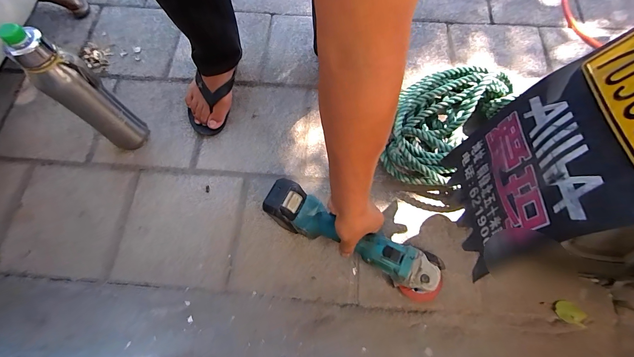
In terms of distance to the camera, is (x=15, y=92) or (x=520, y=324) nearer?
(x=520, y=324)

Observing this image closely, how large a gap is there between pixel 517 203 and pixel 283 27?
2.439 ft

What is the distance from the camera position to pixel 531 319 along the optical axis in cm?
56.8

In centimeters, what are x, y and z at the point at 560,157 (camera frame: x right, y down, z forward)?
(27.9, -2.4, 34.3)

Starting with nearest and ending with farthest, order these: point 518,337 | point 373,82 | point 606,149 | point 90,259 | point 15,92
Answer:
1. point 373,82
2. point 606,149
3. point 518,337
4. point 90,259
5. point 15,92

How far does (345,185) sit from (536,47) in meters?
0.77

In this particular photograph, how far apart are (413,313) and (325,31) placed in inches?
21.05

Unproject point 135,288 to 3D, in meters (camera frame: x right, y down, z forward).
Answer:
(-0.365, 0.220, 0.602)

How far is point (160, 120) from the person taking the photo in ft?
2.45

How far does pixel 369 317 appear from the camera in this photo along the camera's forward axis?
0.58m

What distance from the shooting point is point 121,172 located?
700mm

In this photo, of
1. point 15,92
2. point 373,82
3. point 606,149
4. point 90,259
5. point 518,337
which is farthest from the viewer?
point 15,92

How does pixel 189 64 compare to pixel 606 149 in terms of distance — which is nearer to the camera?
pixel 606 149

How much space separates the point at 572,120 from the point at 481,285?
0.37 metres

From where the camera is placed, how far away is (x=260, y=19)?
2.819 feet

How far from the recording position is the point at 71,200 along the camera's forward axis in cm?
68.0

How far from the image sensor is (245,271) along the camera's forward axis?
2.018 ft

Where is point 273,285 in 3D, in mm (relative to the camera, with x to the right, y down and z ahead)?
(-87, 215, 603)

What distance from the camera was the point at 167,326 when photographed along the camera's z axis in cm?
56.8

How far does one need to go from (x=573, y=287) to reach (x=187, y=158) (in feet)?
2.81

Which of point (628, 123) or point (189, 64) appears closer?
point (628, 123)

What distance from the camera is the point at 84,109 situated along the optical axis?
0.58m

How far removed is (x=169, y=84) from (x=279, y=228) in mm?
483
